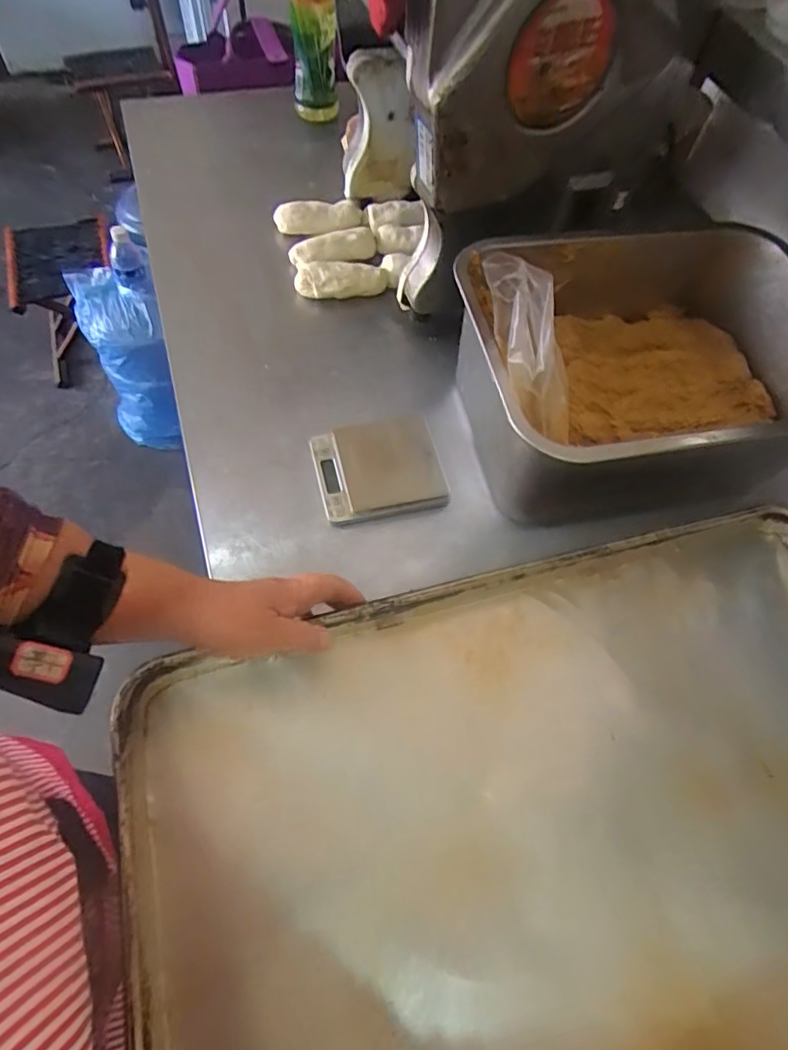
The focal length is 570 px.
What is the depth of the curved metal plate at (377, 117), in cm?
73.8
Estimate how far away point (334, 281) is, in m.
0.69
